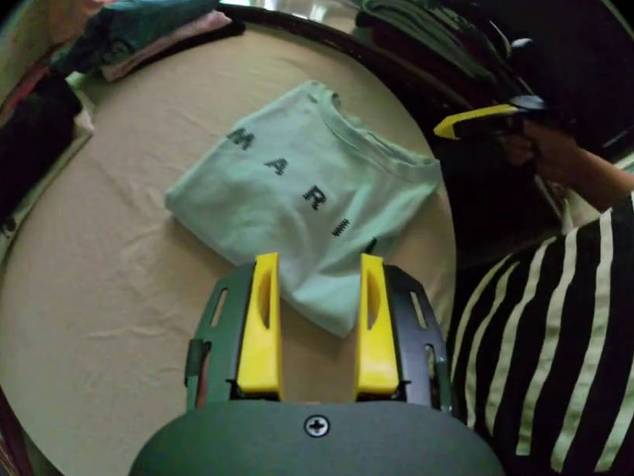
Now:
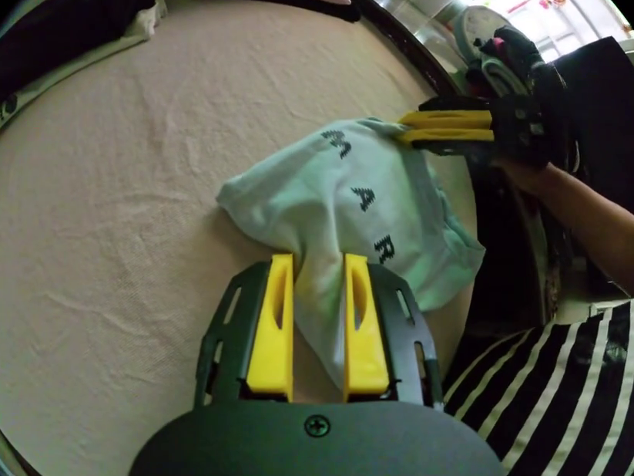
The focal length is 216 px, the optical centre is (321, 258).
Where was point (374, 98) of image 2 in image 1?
[279, 87]
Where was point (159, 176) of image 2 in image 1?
[139, 221]
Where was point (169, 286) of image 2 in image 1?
[169, 289]
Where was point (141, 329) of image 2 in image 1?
[159, 327]
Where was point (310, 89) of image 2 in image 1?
[222, 109]
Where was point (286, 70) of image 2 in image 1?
[198, 105]
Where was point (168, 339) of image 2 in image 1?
[179, 327]
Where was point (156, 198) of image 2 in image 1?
[142, 236]
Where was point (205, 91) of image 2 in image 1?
[146, 151]
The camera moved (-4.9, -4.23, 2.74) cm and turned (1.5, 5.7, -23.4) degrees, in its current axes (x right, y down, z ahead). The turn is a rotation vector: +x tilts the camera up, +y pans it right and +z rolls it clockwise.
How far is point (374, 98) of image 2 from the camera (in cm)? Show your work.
In image 1: (279, 87)
Lens distortion: too large to triangulate
Estimated depth ≈ 21.3 cm
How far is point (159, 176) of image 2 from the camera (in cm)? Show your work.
In image 1: (139, 221)
Lens distortion: too large to triangulate
Estimated depth ≈ 11.5 cm
